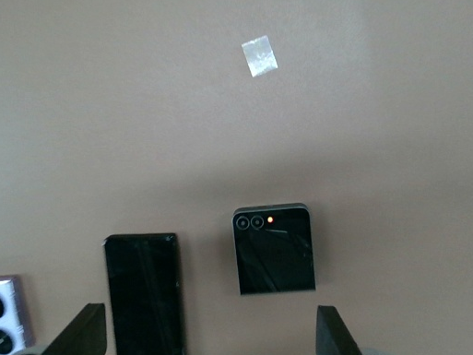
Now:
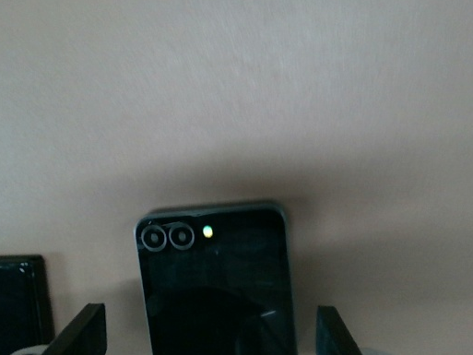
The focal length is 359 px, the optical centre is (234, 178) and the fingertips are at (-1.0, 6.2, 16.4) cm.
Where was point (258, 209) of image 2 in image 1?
[295, 208]
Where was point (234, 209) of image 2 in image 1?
[283, 208]
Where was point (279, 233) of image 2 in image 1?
[307, 220]
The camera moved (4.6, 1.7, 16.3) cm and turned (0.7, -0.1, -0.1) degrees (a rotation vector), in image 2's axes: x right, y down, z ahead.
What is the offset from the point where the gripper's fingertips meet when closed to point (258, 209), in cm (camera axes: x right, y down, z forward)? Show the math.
In image 1: (295, 208)
Lens distortion: small
Corrected for the turn = (295, 208) rotated by (-0.7, 0.1, 0.1) degrees = (296, 213)
Disparity in x = 296 − 258 = 38 px
Pixels from centre = 296 − 234 = 62 px
Depth = (focal length × move right − pixels from centre × move ahead) / disparity = (359 × 4.6 − 62 × 16.3) / 38 = (1651.4 − 1010.6) / 38 = 640.8 / 38 = 16.9 cm
Right of the camera = (x − centre x) × depth / focal length = (258 − 234) × 16.9 / 359 = 1.1 cm
Down from the camera = (y − centre y) × depth / focal length = (209 − 178) × 16.9 / 359 = 1.5 cm
Offset = (right, down, depth) − fingertips = (1.1, 1.5, 16.9) − (-1.0, 6.2, 16.4) = (2.1, -4.7, 0.5) cm
If I closed now, would that point be between the fingertips? no
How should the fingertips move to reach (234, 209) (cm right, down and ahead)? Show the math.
In image 1: (283, 208)
Lens distortion: small
Corrected for the turn = (283, 208) rotated by (-0.7, 0.1, 0.1) degrees = (284, 213)
Disparity in x = 284 − 234 = 50 px
Pixels from centre = 284 − 234 = 50 px
Depth = (focal length × move right − pixels from centre × move ahead) / disparity = (359 × 4.6 − 50 × 16.3) / 50 = (1651.4 − 815) / 50 = 836.4 / 50 = 16.7 cm
Right of the camera = (x − centre x) × depth / focal length = (234 − 234) × 16.7 / 359 = 0.0 cm
Down from the camera = (y − centre y) × depth / focal length = (209 − 178) × 16.7 / 359 = 1.4 cm
Offset = (right, down, depth) − fingertips = (0.0, 1.4, 16.7) − (-1.0, 6.2, 16.4) = (1.0, -4.8, 0.3) cm
If I closed now, would that point be between the fingertips? no
